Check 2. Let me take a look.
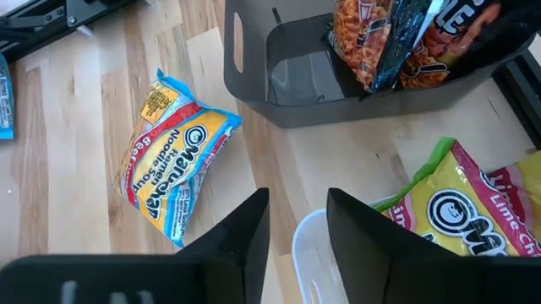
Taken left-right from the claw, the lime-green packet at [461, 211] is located 8.2 centimeters right.
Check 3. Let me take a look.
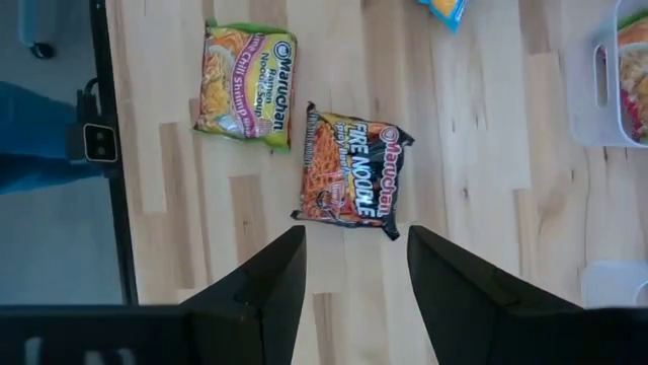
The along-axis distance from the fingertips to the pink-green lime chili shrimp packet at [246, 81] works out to 27.8 centimeters.
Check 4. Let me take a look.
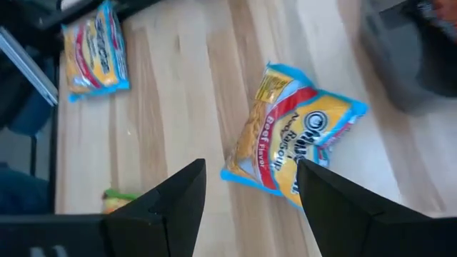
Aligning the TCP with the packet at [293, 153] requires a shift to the right.
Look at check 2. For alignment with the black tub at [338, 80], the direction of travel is right.
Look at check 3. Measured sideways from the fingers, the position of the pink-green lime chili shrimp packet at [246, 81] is 10.2 centimeters left.
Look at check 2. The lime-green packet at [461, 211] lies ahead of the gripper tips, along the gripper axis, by 2.0 centimeters.
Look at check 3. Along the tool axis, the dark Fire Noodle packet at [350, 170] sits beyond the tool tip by 22.8 centimeters.
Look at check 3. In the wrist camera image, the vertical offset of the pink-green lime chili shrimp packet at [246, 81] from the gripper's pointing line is 3.6 centimeters up.
